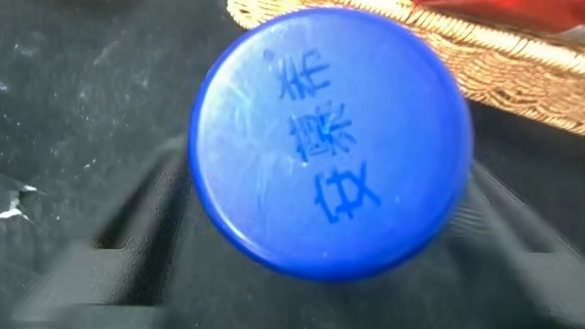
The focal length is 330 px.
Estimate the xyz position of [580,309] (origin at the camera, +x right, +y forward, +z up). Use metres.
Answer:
(0.060, 0.071, -0.030)

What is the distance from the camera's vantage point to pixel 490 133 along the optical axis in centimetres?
22.5

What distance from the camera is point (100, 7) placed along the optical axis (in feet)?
0.862

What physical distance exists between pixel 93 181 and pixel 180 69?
104 mm

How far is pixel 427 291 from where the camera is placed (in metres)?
0.209

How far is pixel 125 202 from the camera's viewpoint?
9.5cm

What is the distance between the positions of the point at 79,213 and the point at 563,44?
0.342m

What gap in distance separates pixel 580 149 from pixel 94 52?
0.354m

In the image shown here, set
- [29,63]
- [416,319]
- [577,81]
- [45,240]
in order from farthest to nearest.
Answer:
[29,63]
[45,240]
[416,319]
[577,81]

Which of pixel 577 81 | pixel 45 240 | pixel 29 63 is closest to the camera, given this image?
pixel 577 81

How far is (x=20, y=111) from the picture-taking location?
0.251 meters

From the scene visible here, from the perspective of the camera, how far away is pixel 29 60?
0.259 m

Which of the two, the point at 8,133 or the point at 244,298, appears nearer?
the point at 244,298

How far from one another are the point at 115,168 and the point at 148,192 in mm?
163

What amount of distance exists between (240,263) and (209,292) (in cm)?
2.7

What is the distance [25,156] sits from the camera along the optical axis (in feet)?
0.801

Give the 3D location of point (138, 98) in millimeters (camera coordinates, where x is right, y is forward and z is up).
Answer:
(-116, 246, 49)

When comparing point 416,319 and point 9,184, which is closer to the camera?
point 416,319

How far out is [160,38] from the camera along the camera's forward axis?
10.00 inches

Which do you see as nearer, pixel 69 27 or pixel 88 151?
pixel 88 151

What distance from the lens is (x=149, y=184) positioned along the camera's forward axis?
0.101 m

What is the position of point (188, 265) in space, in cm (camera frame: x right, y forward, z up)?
(-7.0, 22.2, -6.8)

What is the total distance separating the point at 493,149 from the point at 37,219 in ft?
1.055
